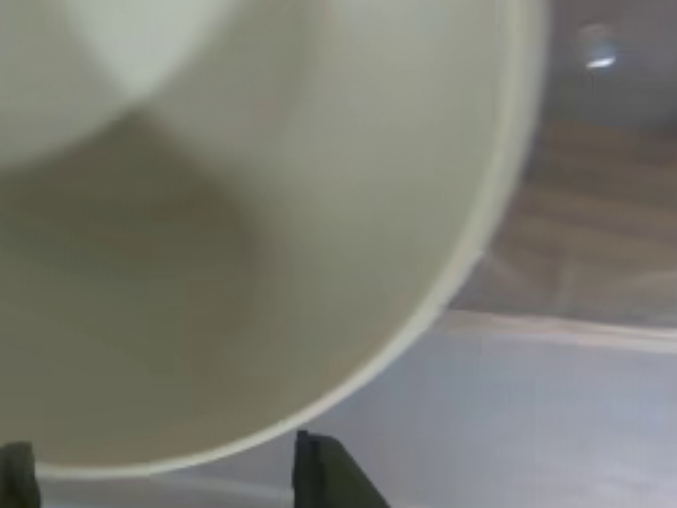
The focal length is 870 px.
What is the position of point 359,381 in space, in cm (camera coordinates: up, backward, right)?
(-2.3, -16.7, 0.3)

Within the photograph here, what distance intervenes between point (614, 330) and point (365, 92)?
0.387ft

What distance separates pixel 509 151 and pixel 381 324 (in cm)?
3.9

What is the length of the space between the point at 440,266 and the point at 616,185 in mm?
110

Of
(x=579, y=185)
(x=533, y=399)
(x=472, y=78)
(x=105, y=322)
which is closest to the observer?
(x=472, y=78)

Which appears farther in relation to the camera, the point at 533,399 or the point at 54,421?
the point at 533,399

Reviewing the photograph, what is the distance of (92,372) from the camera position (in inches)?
7.35

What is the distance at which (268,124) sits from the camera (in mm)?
213

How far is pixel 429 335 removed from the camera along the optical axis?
267 mm

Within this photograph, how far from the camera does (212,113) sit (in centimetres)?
21.4

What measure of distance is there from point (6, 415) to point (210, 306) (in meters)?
0.053

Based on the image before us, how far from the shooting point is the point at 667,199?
258 millimetres

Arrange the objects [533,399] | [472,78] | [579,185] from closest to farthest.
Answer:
[472,78] < [579,185] < [533,399]

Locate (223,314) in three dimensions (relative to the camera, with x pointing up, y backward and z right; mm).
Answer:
(-14, -200, -27)

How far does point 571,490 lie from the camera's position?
285mm

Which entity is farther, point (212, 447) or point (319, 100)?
point (319, 100)

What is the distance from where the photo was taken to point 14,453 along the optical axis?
3.34 inches

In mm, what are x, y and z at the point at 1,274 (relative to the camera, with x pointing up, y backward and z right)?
(-6, -202, -82)

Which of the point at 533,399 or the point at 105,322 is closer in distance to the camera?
the point at 105,322

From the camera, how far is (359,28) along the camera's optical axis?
7.49 inches

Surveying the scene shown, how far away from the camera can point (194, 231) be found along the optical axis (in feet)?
0.712

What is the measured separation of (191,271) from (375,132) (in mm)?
58

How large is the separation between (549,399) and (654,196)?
6.5 centimetres
